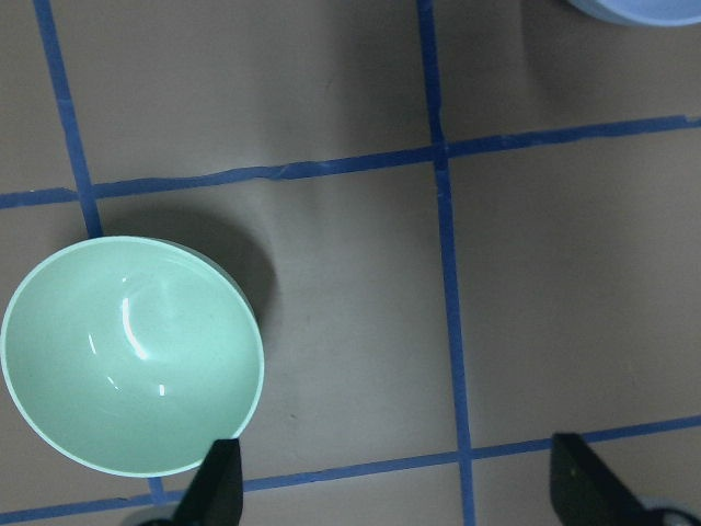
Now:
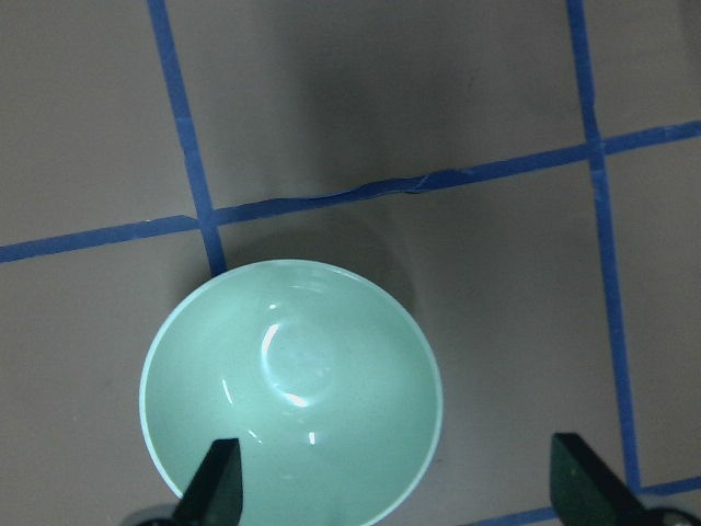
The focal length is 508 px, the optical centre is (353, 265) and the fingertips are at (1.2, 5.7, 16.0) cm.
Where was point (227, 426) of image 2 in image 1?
[89, 373]
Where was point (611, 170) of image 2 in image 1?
[454, 171]
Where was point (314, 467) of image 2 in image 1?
[162, 413]
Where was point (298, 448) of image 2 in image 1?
[149, 397]
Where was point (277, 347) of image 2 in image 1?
[137, 311]
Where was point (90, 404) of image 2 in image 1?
out of view
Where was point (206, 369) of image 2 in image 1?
[73, 324]
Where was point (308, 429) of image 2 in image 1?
[158, 382]
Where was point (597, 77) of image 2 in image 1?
[444, 86]
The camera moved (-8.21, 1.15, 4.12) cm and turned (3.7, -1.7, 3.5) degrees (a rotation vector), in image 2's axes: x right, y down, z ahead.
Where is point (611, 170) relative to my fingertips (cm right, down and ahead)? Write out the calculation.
Same point in image 1: (454, 171)
Lens distortion: small
With the camera's turn undone = (454, 171) rotated by (-3.7, 1.7, -3.5) degrees = (464, 198)
Parallax in x = 464 - 611 = -147 px
Pixels from centre = 464 - 353 = 111 px
Depth = (focal length * move right - pixels from centre * move ahead) / parallax = (508 * (-8.21) - 111 * 4.12) / (-147) = (-4170.68 - 457.32) / (-147) = -4628 / (-147) = 31.5 cm
Right of the camera = (x - centre x) * depth / focal length = (611 - 353) * 31.5 / 508 = 16.0 cm
Down from the camera = (y - centre y) * depth / focal length = (170 - 265) * 31.5 / 508 = -5.9 cm
Offset = (right, down, depth) - fingertips = (16.0, -5.9, 31.5) - (1.2, 5.7, 16.0) = (14.8, -11.6, 15.5) cm
Would the fingertips close on that exact spot? no
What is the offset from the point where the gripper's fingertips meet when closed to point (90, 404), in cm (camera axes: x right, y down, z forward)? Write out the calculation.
Same point in image 1: out of view, so can't triangulate
Depth by eye ~ 31.7 cm
Right of the camera = (x - centre x) * depth / focal length = (90 - 353) * 31.7 / 508 = -16.4 cm
Down from the camera = (y - centre y) * depth / focal length = (404 - 265) * 31.7 / 508 = 8.7 cm
Offset = (right, down, depth) - fingertips = (-16.4, 8.7, 31.7) - (1.2, 5.7, 16.0) = (-17.6, 3.0, 15.7) cm
Would the fingertips close on that exact spot? no
